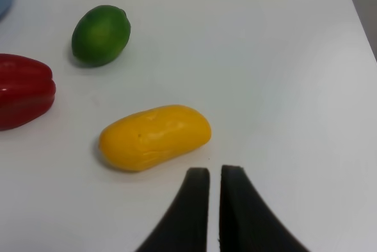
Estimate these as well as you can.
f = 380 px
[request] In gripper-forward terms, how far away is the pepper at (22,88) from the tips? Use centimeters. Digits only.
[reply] 26.6
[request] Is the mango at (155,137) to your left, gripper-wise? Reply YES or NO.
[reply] YES
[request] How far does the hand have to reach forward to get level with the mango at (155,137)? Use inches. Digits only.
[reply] 9.0
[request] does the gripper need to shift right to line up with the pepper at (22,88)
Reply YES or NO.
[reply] NO
